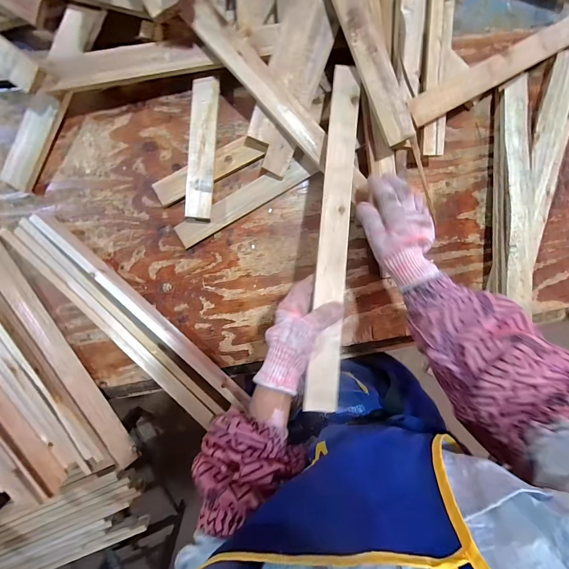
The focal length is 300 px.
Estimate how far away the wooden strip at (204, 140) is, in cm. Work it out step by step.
Endpoints: (207, 77), (197, 220)
Physical size ≈ 22.9 cm
Size in pixels = √((207 - 197)² + (220 - 77)²) = 143 px
Distance from the camera = focal length · physical size / size in pixels = 300 · 22.9 / 143 = 48.0 cm
